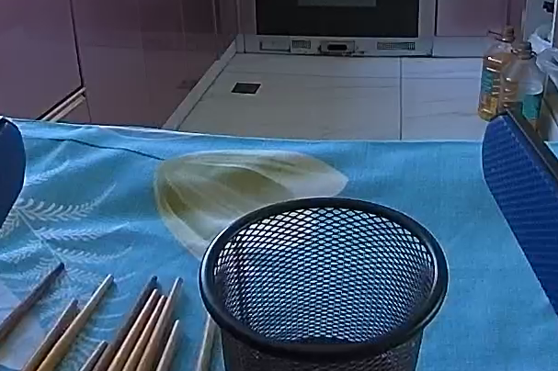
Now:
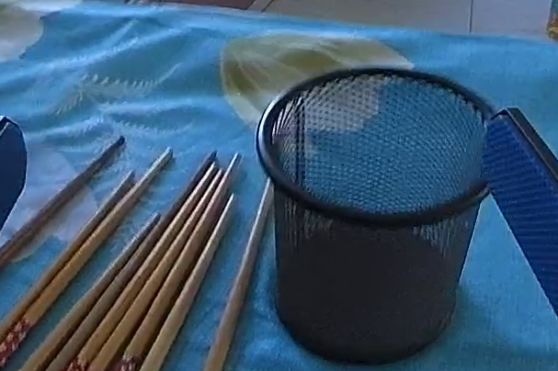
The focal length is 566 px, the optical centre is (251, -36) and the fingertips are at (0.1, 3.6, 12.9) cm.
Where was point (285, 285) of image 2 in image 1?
out of view
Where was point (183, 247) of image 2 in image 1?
out of view
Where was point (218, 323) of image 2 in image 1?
out of view
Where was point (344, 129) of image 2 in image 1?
[285, 260]
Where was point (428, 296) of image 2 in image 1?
out of view
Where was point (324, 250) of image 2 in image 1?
out of view
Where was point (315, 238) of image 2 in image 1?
[266, 370]
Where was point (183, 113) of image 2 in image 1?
[121, 237]
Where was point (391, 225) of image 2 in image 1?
[340, 356]
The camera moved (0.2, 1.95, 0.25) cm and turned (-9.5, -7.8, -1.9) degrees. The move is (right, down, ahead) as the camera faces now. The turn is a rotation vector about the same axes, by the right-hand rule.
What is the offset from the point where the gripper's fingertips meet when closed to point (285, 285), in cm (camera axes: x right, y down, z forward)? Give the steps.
Match in image 1: out of view, so can't triangulate
Depth by eye ≈ 19.6 cm
Right of the camera ≈ 1.3 cm
Down from the camera ≈ 12.6 cm
Offset = (right, down, depth) - fingertips = (1.3, 12.6, 19.6) - (0.1, 3.6, 12.9) = (1.2, 9.0, 6.7) cm
Between the fingers? no
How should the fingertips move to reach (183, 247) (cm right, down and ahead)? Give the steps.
Match in image 1: out of view, so can't triangulate
Depth by eye ≈ 24.8 cm
Right of the camera ≈ -3.3 cm
Down from the camera ≈ 13.7 cm
Offset = (right, down, depth) - fingertips = (-3.3, 13.7, 24.8) - (0.1, 3.6, 12.9) = (-3.4, 10.1, 11.9) cm
Between the fingers? no
